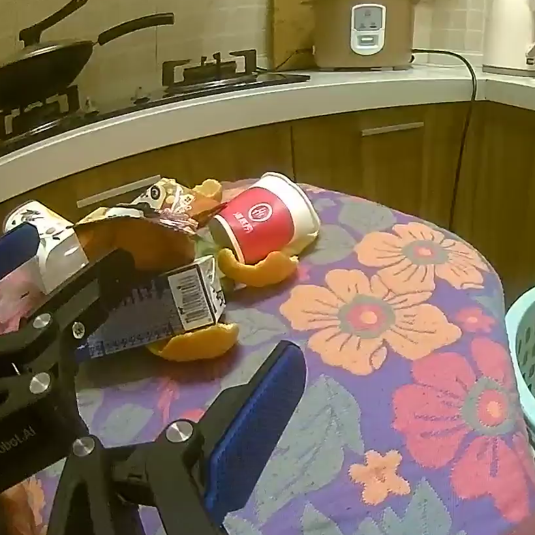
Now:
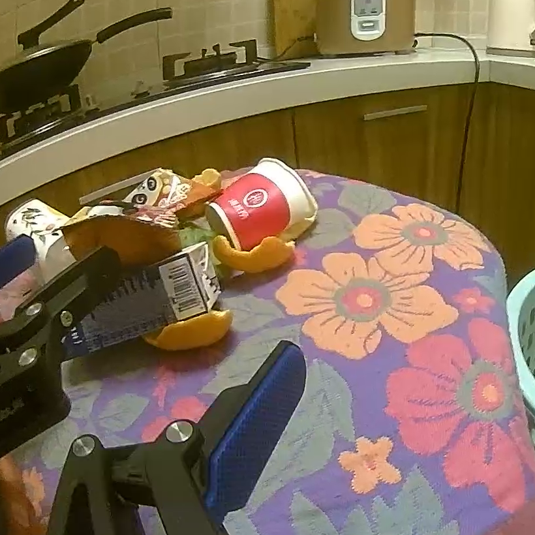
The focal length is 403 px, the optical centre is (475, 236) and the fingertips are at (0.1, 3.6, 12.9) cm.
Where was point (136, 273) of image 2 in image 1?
[145, 282]
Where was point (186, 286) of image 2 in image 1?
[194, 297]
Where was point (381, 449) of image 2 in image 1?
[390, 462]
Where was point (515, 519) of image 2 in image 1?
[519, 529]
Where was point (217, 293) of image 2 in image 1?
[223, 307]
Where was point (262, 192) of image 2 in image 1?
[267, 206]
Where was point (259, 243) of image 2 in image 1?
[264, 257]
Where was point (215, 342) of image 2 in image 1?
[221, 355]
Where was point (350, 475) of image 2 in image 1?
[360, 487]
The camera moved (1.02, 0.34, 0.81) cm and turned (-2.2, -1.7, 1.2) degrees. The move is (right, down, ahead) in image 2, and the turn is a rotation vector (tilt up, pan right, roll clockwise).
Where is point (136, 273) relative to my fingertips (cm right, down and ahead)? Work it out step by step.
Match in image 1: (145, 282)
Lens distortion: too large to triangulate
Depth ≈ 16.9 cm
Right of the camera ≈ -19.4 cm
Down from the camera ≈ 2.1 cm
From the fingertips = (right, down, depth) - fingertips = (-19.4, 2.1, 16.9) - (0.1, 3.6, 12.9) = (-19.5, -1.5, 4.0) cm
Would closing now pinch that exact spot? no
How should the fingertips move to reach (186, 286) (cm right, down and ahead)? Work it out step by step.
Match in image 1: (194, 297)
Lens distortion: too large to triangulate
Depth ≈ 18.5 cm
Right of the camera ≈ -16.5 cm
Down from the camera ≈ 2.8 cm
From the fingertips = (right, down, depth) - fingertips = (-16.5, 2.8, 18.5) - (0.1, 3.6, 12.9) = (-16.6, -0.8, 5.6) cm
Would closing now pinch that exact spot? no
